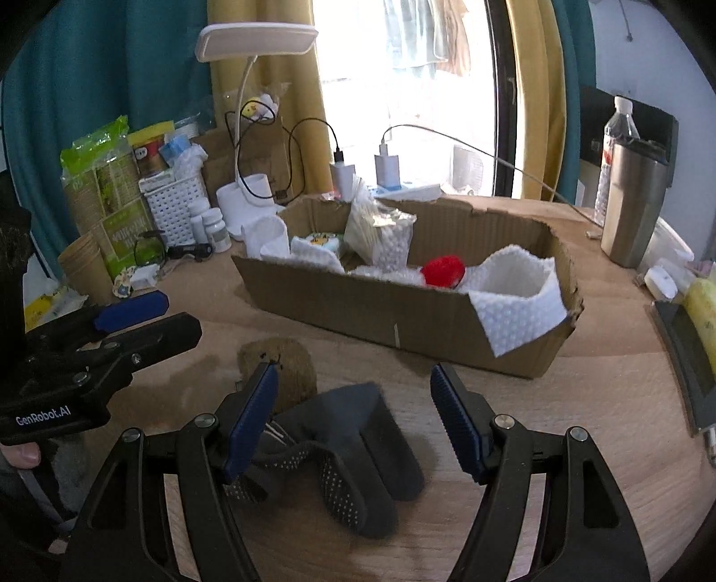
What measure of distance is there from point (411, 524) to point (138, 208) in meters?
0.507

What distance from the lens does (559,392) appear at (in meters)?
0.147

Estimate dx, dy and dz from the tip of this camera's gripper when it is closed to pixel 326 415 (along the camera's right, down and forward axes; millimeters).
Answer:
(-16, 31, 12)

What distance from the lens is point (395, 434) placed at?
14.8cm

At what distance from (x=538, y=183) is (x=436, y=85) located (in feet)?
3.221

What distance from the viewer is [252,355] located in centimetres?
17.3

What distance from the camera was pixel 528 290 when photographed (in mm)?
152

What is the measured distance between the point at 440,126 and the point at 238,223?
5.216 feet

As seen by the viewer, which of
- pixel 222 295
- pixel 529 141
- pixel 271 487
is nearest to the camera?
pixel 271 487

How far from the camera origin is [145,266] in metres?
0.346

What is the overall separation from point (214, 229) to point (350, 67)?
177.0cm

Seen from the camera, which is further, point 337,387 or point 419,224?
point 419,224

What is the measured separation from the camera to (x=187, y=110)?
453 mm

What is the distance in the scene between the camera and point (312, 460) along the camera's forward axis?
0.463 feet

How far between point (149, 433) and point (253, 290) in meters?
0.160

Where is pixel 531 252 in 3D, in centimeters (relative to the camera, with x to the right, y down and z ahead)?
(16.6, -3.8, 21.7)

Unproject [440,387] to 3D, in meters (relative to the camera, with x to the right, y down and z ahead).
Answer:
(0.035, 0.038, 0.103)

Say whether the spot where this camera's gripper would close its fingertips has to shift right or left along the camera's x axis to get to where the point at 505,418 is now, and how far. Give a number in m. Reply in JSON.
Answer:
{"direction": "right", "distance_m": 0.048}

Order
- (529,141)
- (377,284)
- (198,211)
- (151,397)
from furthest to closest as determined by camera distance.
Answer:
(529,141), (198,211), (151,397), (377,284)

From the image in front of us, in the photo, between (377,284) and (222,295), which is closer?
(377,284)

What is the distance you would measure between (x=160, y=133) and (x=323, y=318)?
388 millimetres

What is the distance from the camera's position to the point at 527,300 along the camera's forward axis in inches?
4.51

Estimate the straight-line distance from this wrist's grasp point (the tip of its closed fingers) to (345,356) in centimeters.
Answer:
7.9

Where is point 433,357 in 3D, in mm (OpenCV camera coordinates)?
(59, 48, 193)

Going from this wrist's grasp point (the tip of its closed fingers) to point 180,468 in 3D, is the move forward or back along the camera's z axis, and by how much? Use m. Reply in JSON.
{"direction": "back", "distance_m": 0.079}

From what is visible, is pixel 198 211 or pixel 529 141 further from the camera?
pixel 529 141

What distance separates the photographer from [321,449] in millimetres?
128
